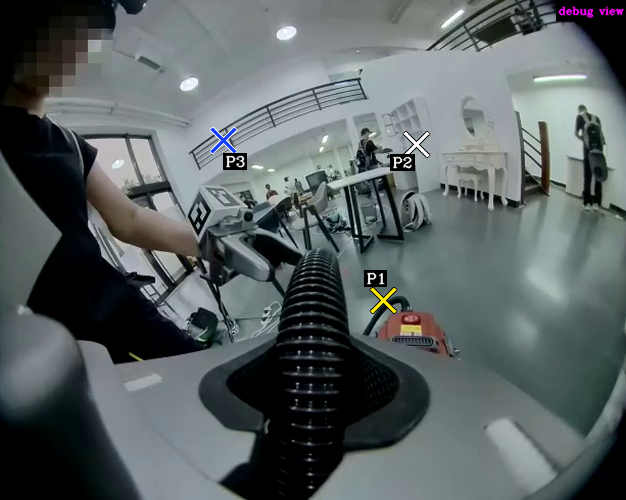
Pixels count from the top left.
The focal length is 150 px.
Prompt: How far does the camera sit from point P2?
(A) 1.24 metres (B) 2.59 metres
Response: (B)

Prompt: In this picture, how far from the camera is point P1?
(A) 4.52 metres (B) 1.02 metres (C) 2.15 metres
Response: (B)

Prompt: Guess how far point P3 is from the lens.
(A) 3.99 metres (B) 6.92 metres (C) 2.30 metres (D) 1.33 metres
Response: (A)

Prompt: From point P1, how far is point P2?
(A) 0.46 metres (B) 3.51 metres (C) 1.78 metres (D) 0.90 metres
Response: (B)

